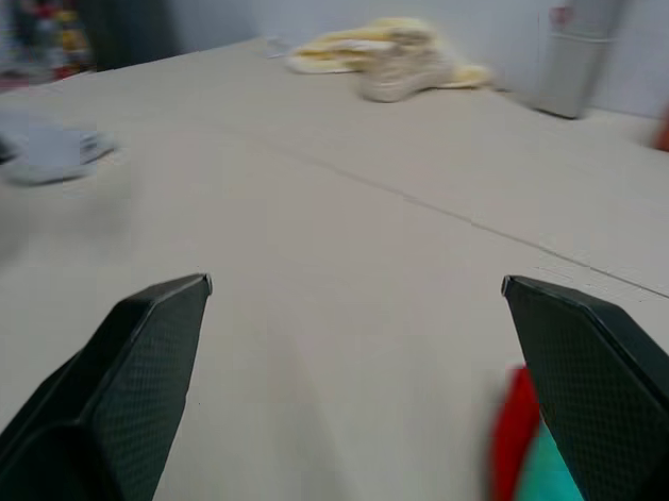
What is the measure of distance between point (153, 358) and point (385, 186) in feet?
1.139

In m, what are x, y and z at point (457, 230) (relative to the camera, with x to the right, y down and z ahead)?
(0.101, -0.017, 0.344)

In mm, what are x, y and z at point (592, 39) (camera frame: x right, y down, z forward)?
(333, -271, 533)

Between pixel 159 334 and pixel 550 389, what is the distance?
2.93 inches

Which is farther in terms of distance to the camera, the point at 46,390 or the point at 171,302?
the point at 171,302

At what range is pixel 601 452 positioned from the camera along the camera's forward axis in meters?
0.067

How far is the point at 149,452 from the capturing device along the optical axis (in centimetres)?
6.8

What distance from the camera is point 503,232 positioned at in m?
0.342

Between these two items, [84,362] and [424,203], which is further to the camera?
[424,203]

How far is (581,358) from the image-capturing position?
0.072m

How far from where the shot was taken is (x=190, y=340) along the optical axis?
0.091 m

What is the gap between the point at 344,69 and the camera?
2.422 ft

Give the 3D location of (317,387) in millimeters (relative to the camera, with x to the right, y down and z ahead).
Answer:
(-9, 70, 215)

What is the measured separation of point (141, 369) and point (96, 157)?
1.490 ft

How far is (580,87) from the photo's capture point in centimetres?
56.1

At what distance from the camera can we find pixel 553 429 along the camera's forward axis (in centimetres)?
8.1

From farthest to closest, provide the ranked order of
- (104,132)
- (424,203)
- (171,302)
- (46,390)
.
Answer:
(104,132) → (424,203) → (171,302) → (46,390)

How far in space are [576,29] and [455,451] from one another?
548mm

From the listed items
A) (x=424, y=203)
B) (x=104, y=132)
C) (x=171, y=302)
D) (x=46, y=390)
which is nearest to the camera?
(x=46, y=390)

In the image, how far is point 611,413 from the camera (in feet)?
0.212

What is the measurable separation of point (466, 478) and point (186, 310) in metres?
0.156

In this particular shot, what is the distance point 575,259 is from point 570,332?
27.6 cm

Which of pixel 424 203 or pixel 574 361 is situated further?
pixel 424 203
